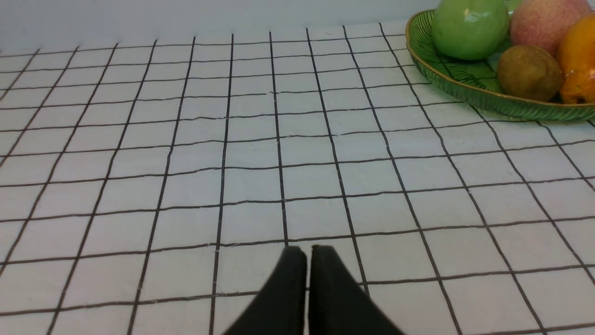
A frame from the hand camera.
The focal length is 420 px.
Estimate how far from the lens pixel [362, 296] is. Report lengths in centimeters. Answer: 8.7 centimeters
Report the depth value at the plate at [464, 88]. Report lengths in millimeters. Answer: 396 millimeters
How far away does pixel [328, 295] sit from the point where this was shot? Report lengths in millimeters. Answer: 87 millimeters
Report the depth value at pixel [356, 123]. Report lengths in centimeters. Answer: 40.7 centimeters
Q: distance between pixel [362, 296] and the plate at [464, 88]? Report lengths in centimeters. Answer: 35.6 centimeters
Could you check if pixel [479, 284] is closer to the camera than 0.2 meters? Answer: No
